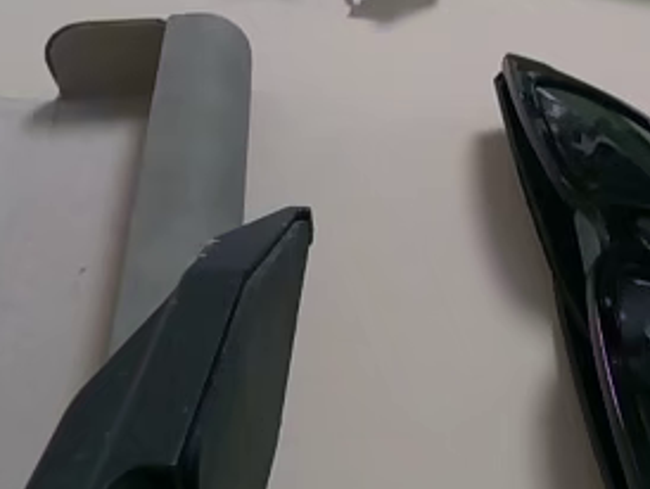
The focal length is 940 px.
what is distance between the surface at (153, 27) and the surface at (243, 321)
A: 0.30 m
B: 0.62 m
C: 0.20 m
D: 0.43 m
C
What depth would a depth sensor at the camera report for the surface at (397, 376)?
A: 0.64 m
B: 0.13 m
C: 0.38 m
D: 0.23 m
D
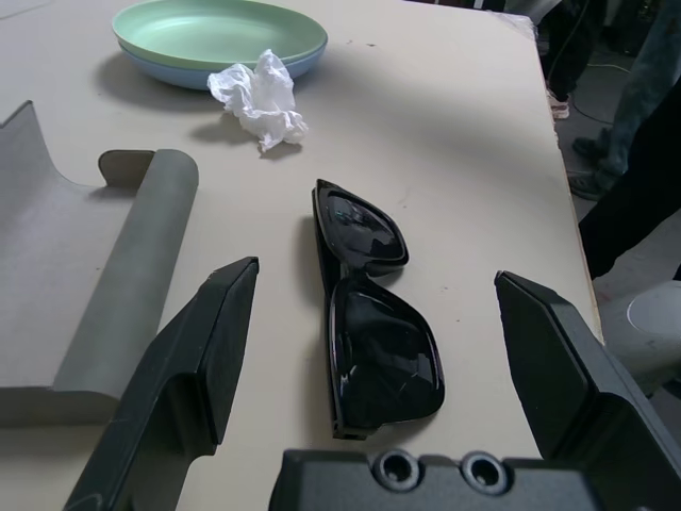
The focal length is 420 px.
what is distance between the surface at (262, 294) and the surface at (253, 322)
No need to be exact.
0.02 m
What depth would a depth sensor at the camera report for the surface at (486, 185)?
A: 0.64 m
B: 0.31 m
B
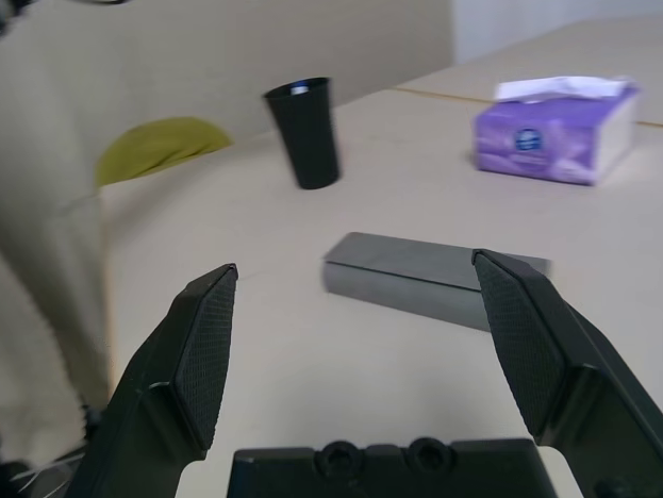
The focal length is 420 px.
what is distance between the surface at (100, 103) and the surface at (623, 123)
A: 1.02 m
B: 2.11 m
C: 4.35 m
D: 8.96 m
A
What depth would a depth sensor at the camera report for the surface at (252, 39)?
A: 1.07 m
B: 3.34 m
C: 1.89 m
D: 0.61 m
A
